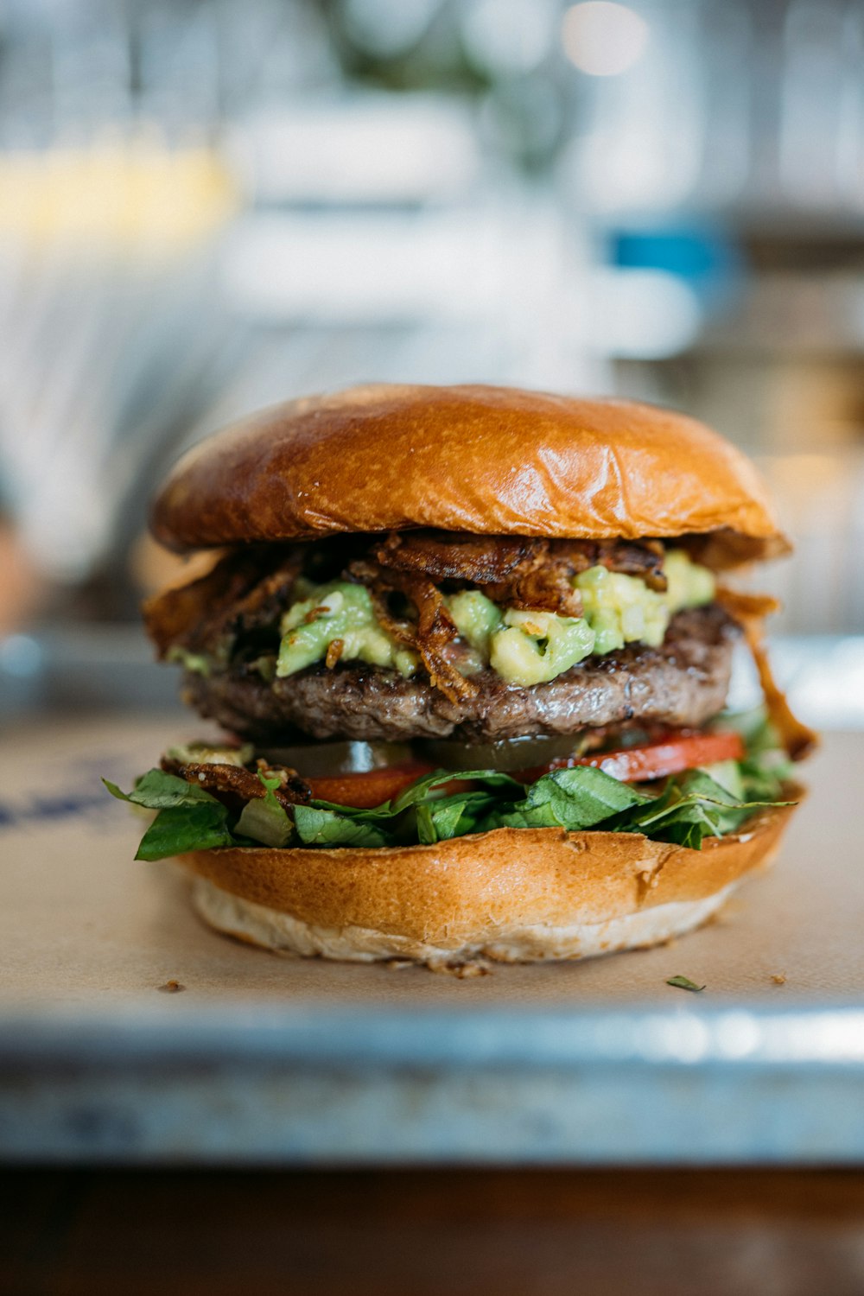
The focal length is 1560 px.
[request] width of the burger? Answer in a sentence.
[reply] The burger has a width of 10.6 centimeters.
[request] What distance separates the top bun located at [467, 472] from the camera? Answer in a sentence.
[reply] The distance from the camera to the top bun located at [467, 472] is 25.6 centimeters.
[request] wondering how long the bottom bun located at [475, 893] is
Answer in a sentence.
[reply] Judging from the image, the bottom bun located at [475, 893] is about 9.8 centimeters long.
